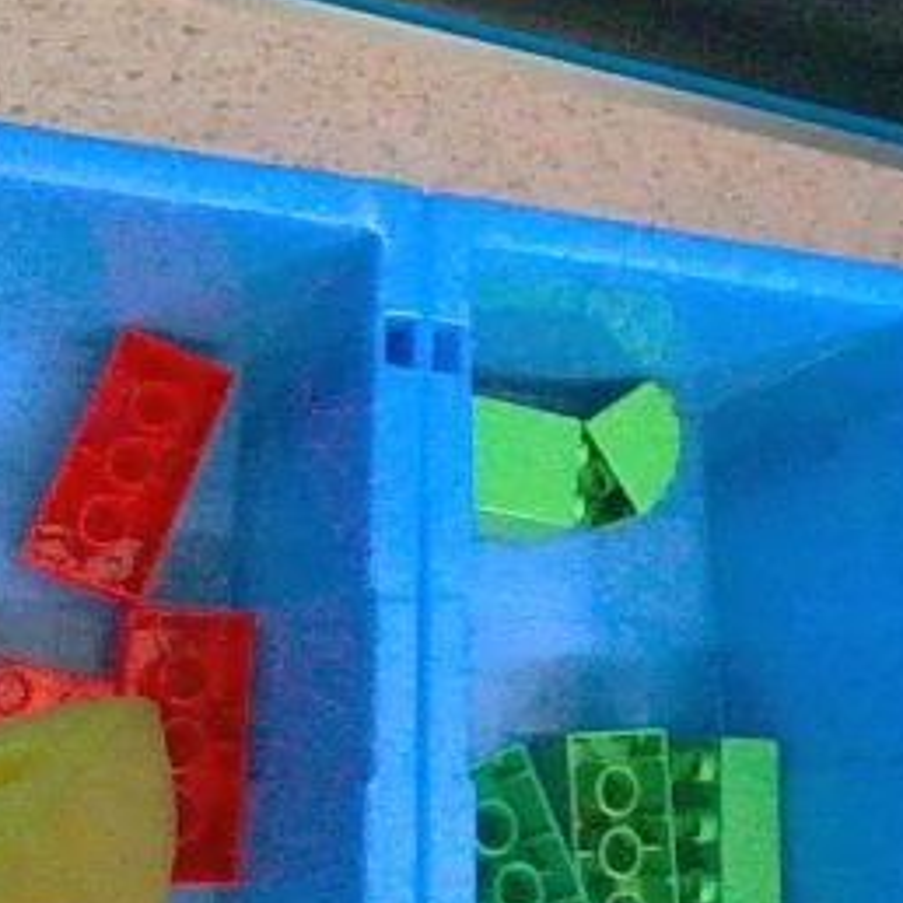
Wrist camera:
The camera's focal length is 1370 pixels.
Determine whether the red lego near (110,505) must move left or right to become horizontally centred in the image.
Right.

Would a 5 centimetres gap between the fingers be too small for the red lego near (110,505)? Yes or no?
No.

